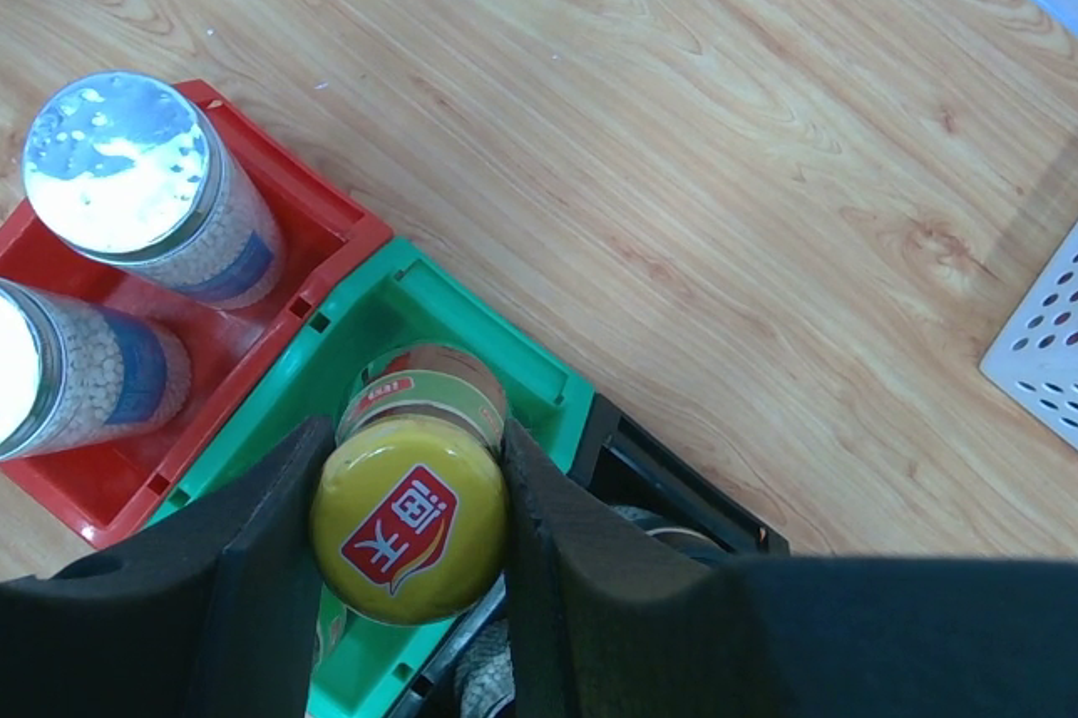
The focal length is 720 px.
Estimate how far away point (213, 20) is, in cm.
37.4
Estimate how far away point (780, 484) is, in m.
0.380
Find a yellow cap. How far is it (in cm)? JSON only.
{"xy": [410, 494], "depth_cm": 11.1}
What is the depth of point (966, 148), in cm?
39.8
